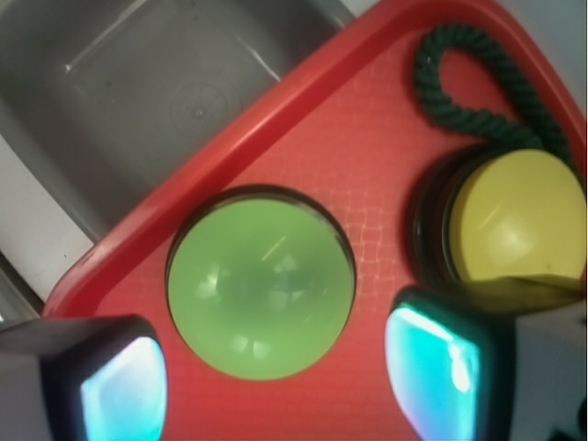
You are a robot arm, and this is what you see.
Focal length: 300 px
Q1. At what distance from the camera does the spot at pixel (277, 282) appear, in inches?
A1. About 4.5 in.

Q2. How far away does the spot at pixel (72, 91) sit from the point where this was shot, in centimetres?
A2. It's roughly 19.7 cm from the lens.

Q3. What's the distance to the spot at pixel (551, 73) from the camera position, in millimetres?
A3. Roughly 144 mm from the viewpoint.

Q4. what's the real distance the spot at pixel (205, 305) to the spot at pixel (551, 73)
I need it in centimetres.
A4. ~20.8 cm

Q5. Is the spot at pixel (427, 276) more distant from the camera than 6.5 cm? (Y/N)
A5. Y

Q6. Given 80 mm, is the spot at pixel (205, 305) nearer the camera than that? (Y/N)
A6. N

